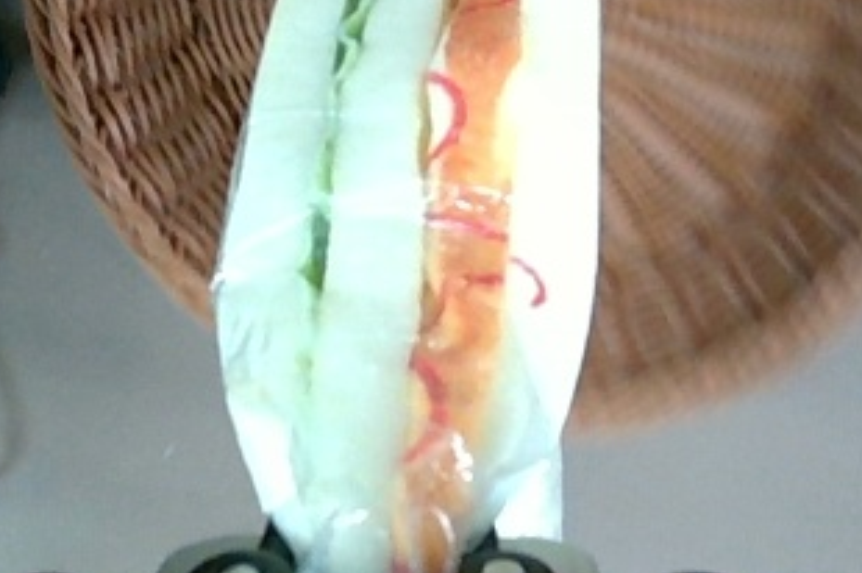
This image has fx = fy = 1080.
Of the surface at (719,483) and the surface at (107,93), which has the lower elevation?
surface at (719,483)

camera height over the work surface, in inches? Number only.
14.2

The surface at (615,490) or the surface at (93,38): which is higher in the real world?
surface at (93,38)

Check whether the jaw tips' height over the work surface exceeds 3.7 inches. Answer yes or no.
yes

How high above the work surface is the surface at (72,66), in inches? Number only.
2.2

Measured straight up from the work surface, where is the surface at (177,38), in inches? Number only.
0.7

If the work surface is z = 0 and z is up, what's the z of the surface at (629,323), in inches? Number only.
1.3

